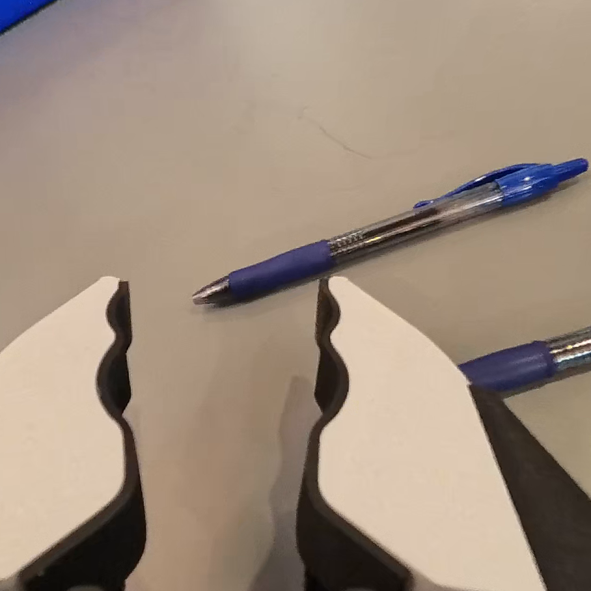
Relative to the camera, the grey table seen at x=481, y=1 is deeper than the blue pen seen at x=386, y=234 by 7 cm.
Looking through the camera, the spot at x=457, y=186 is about 21 cm away.
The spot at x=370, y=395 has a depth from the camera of 9 cm.
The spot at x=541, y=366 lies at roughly 16 cm from the camera.
